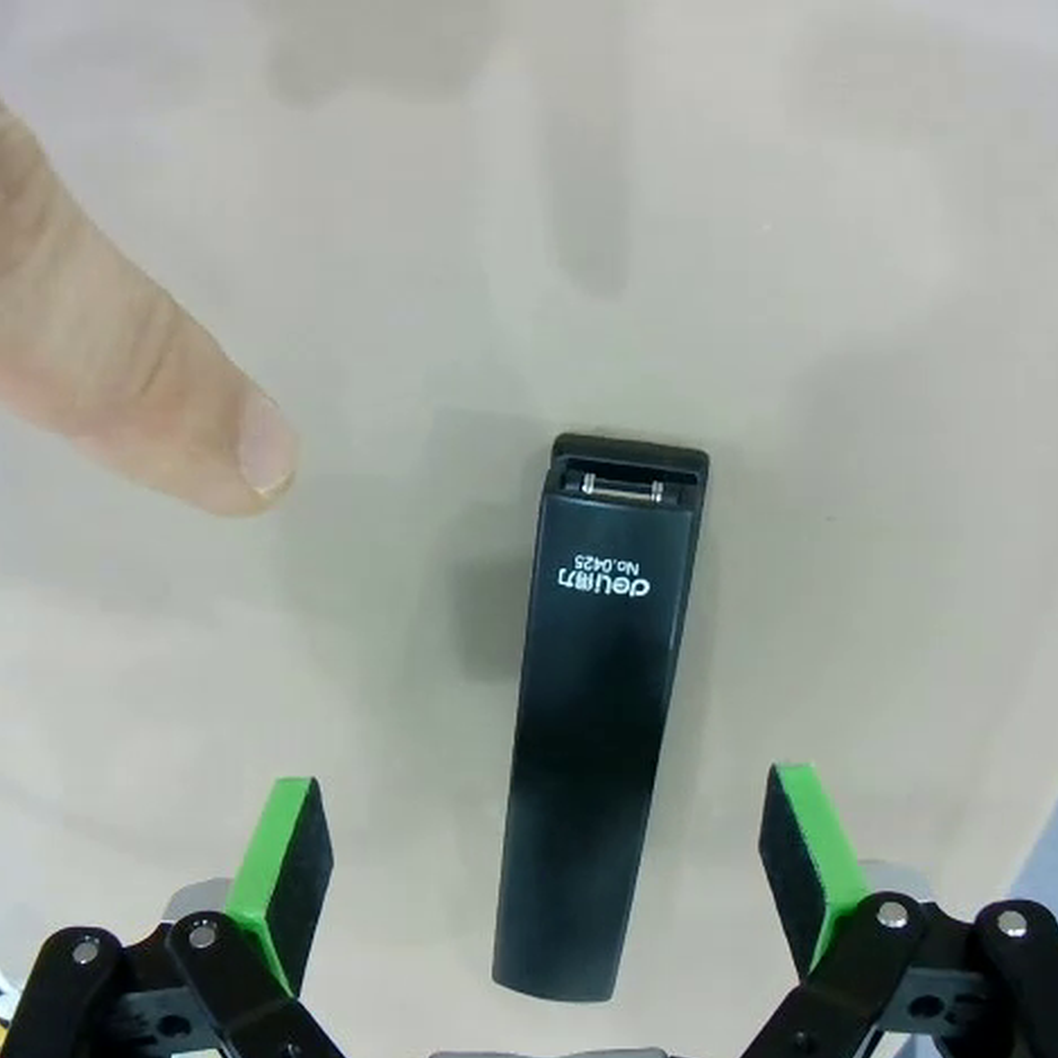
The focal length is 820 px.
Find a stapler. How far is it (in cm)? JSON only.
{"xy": [601, 723], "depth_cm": 14.7}
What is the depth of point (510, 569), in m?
0.188
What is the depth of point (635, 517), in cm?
13.8
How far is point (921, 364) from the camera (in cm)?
15.0
